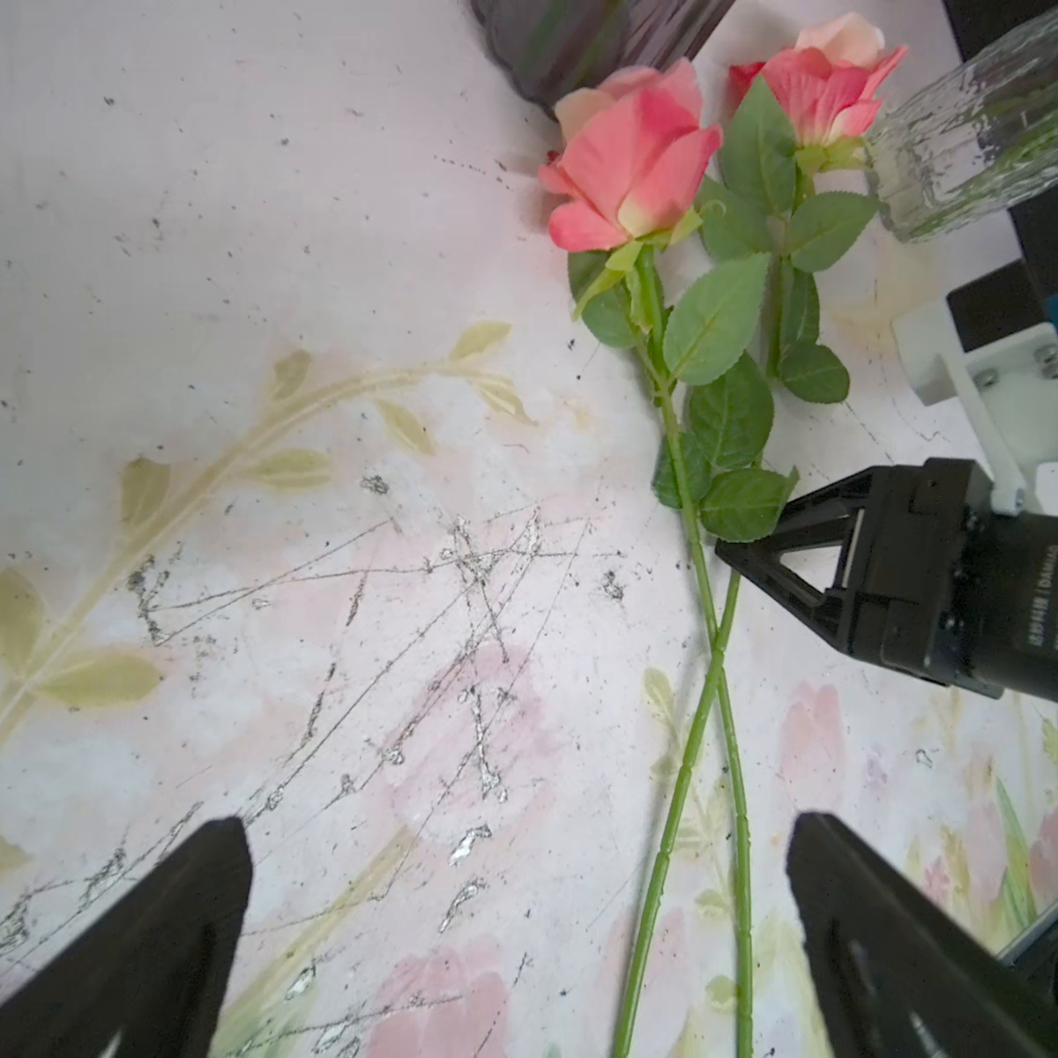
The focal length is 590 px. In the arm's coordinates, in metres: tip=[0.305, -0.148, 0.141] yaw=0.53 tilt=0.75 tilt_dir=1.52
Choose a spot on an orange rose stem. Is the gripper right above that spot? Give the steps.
Orange rose stem: at (715, 689)
Where the gripper would land: (354, 719)
Error right in the image ≈ 0.161 m
Error up in the image ≈ 0.001 m
Image right, in the arm's axes = (cos(yaw), sin(yaw)) = (cos(0.53), sin(0.53)) = (0.863, 0.506)
Image up, in the arm's axes = (-sin(yaw), cos(yaw)) = (-0.506, 0.863)
Move = error right * image right + error up * image up = 0.161 * (0.863, 0.506) + 0.001 * (-0.506, 0.863) = (0.138, 0.082) m
Goal = tip + move = (0.305, -0.148) + (0.138, 0.082) = (0.443, -0.066) m
Length of the move = sqrt(0.138^2 + 0.082^2) = 0.161 m
Lined up (within 0.02 m)? 0.161 >= 0.02, so no
